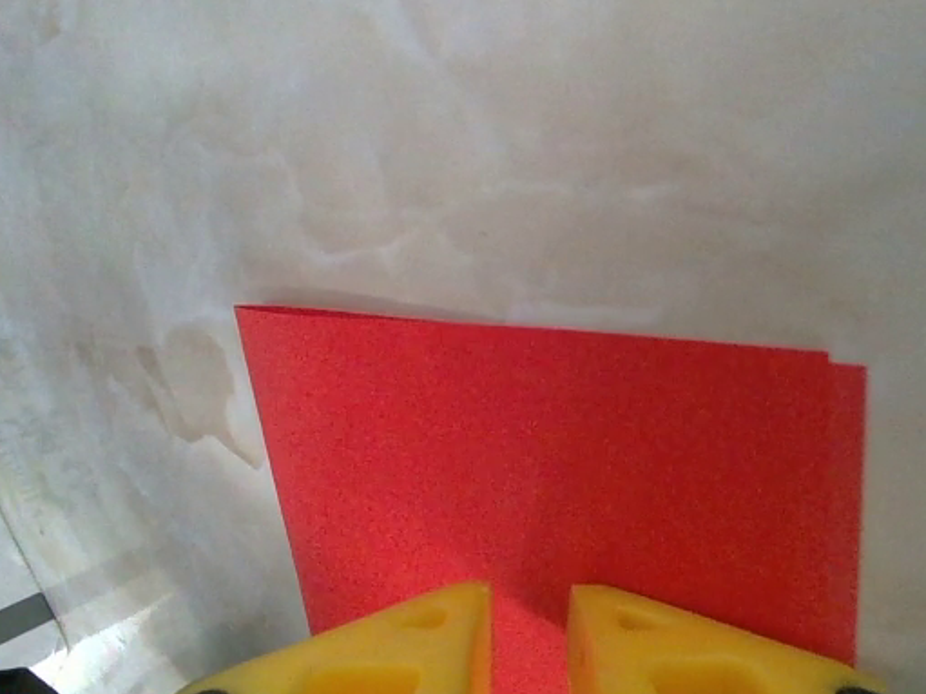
In the wrist camera image, the vertical offset of the red paper at pixel (535, 462) from the gripper's pointing line is 2.1cm up.
The approach depth from the fingertips to the red paper at pixel (535, 462) is about 0.5cm.
To be in line with the red paper at pixel (535, 462), the fingertips should slide 0.1cm to the left.
